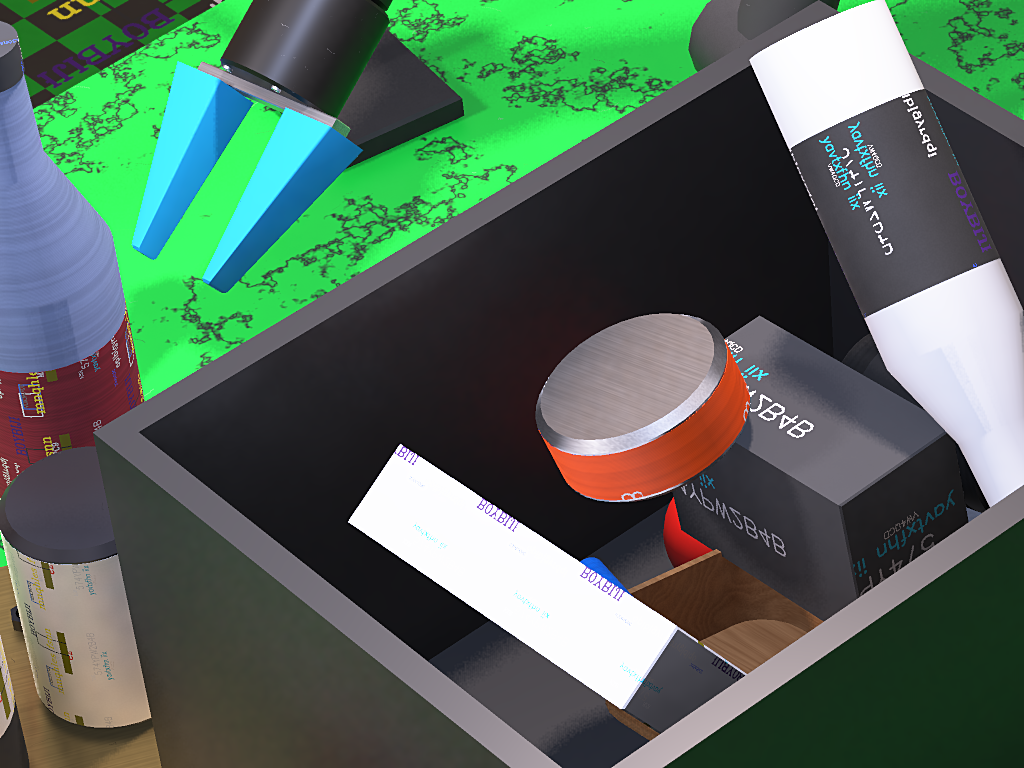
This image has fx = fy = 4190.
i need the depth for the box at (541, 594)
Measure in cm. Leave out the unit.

164

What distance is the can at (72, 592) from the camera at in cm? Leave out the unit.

181

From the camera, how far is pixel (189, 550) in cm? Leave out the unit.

166

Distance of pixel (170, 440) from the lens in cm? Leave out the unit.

170

